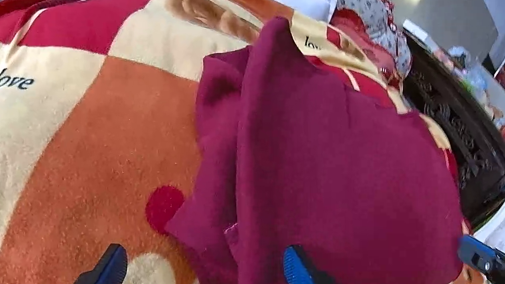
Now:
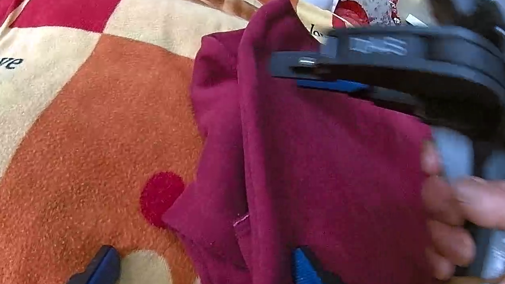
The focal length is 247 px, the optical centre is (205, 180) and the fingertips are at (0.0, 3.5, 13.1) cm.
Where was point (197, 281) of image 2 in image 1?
[196, 281]
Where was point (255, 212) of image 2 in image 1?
[244, 220]
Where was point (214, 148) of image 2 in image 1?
[210, 163]
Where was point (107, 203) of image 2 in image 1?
[117, 213]
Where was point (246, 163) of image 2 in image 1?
[236, 178]
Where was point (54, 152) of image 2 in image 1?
[69, 168]
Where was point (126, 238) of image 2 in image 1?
[134, 242]
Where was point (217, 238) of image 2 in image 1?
[212, 244]
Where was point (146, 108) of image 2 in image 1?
[150, 128]
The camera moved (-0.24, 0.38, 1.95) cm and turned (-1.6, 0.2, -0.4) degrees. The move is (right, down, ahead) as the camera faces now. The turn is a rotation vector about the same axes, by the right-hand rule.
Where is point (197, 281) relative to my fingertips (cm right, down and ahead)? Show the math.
Same point in image 1: (196, 281)
Lens distortion: small
Corrected for the turn = (196, 281) rotated by (1.6, -0.2, 0.4) degrees = (195, 273)
Parallax in y = 273 - 281 = -8 px, too small to triangulate
Depth by eye ≈ 11.8 cm
Right of the camera ≈ -0.4 cm
Down from the camera ≈ 5.1 cm
From the fingertips = (right, down, depth) - fingertips = (-0.4, 5.1, 11.8) - (0.0, 3.5, 13.1) = (-0.4, 1.6, -1.3) cm
Between the fingers? maybe
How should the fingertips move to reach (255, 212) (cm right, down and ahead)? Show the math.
Same point in image 1: (244, 220)
Lens distortion: too large to triangulate
Depth by eye ≈ 11.1 cm
Right of the camera = (x - centre x) × depth / focal length = (255 - 205) × 11.1 / 247 = 2.2 cm
Down from the camera = (y - centre y) × depth / focal length = (212 - 180) × 11.1 / 247 = 1.4 cm
From the fingertips = (right, down, depth) - fingertips = (2.2, 1.4, 11.1) - (0.0, 3.5, 13.1) = (2.2, -2.1, -2.0) cm
Between the fingers? no
